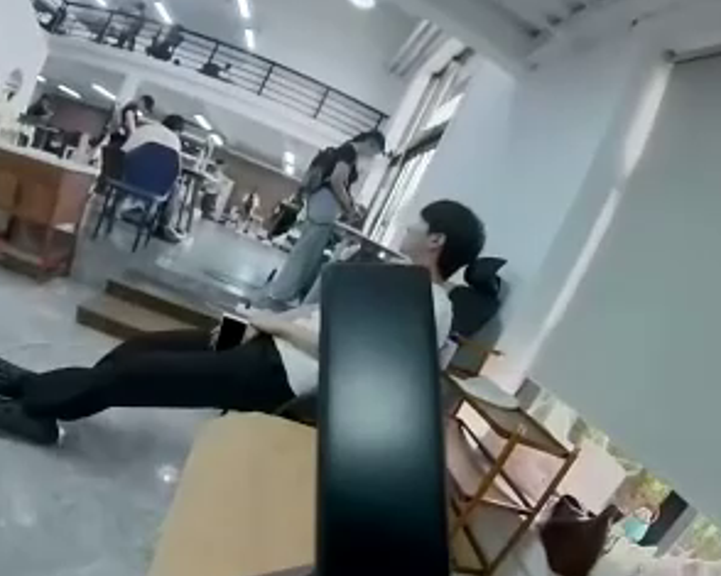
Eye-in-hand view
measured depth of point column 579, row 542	0.808 meters
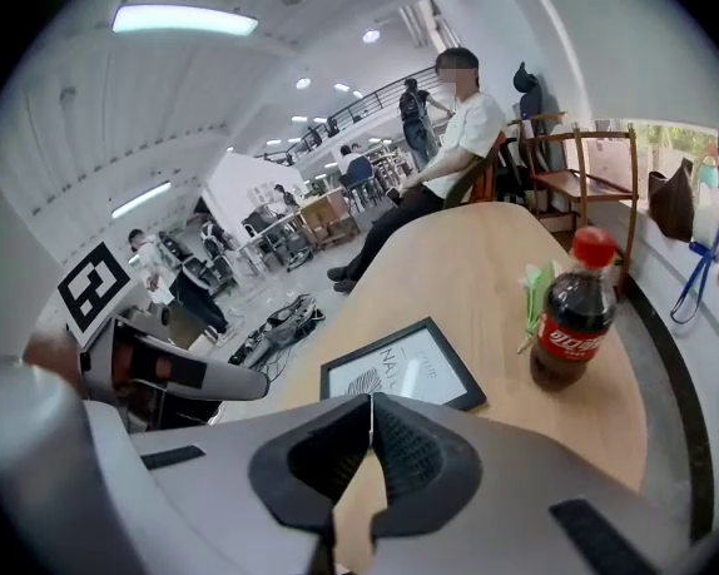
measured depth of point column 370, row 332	0.342 meters
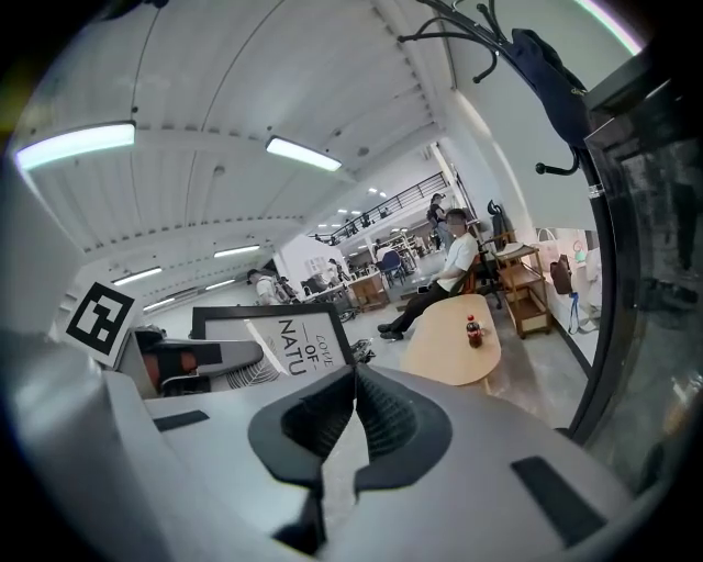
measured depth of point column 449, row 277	1.483 meters
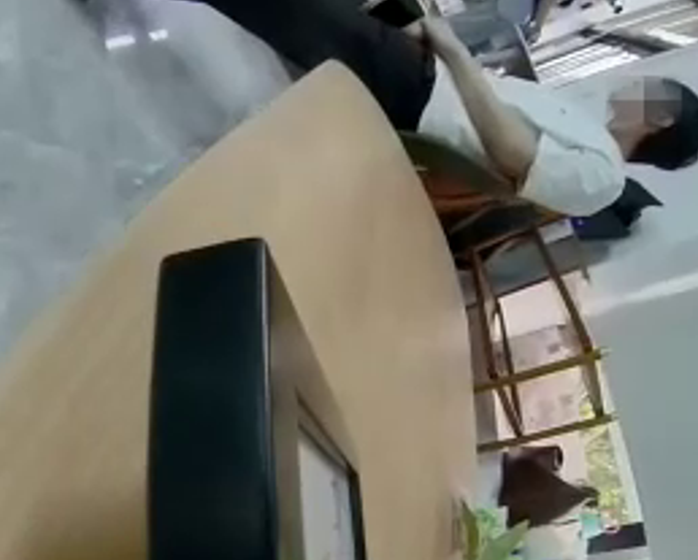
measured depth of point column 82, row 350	0.118 meters
